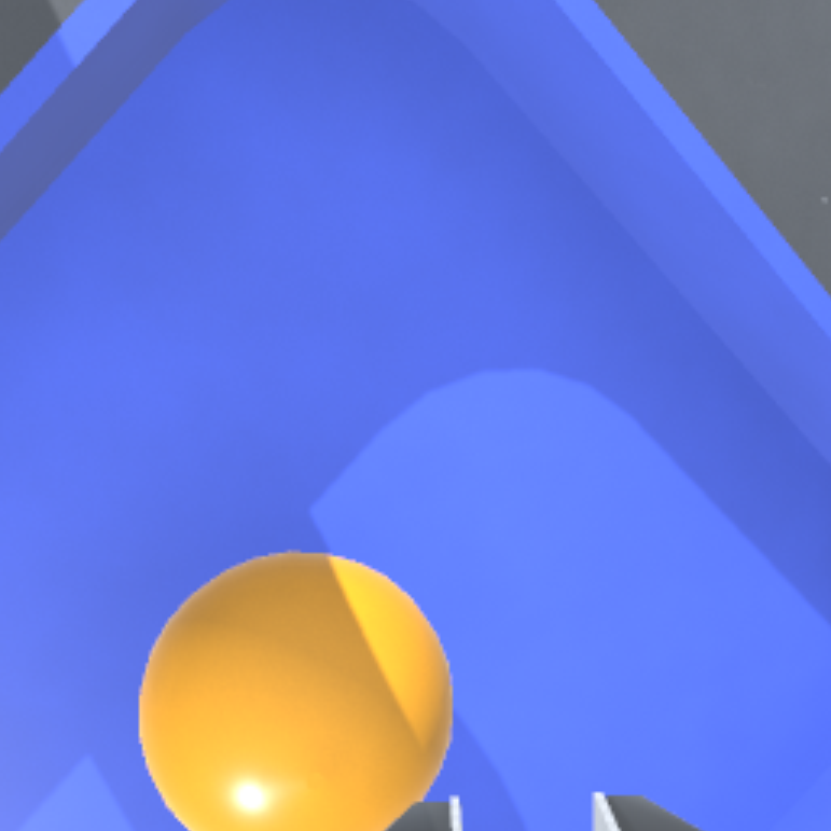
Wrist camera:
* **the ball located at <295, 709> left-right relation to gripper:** Left
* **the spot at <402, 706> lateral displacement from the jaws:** 1.6 centimeters to the left
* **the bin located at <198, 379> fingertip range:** 14.2 centimeters
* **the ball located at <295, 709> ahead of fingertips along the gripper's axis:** 6.3 centimeters
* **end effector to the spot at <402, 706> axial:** 7.1 centimeters
